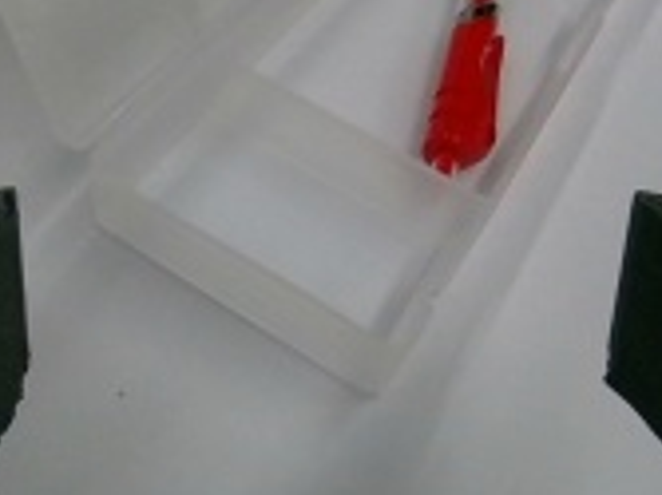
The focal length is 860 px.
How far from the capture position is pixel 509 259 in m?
0.20

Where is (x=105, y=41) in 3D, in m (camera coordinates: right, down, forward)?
(-0.045, -0.041, 0.166)

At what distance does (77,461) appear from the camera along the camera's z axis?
15.2 cm

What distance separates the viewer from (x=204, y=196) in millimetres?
190

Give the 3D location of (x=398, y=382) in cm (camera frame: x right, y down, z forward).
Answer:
(1.3, 2.6, 17.5)

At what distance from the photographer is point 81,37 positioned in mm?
159

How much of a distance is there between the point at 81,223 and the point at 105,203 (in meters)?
0.01

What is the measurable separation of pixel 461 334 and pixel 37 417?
8.6cm

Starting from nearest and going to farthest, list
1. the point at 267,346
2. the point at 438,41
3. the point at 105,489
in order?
1. the point at 105,489
2. the point at 267,346
3. the point at 438,41

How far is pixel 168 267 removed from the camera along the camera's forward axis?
0.580 feet

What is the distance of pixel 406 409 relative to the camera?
0.17 metres

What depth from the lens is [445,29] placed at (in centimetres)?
24.0

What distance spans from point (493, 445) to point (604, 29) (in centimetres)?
13.8

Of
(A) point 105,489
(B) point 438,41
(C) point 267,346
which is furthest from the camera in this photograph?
(B) point 438,41

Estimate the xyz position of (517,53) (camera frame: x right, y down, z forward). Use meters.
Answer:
(0.051, -0.054, 0.239)

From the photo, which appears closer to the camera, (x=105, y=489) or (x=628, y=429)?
(x=105, y=489)

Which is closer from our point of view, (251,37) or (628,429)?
(628,429)

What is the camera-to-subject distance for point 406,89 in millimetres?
223

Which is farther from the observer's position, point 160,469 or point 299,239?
point 299,239

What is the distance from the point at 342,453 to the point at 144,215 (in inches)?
2.34

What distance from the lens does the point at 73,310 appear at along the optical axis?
168mm

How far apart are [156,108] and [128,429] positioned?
0.07 meters

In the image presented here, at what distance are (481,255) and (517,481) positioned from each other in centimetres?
5.1
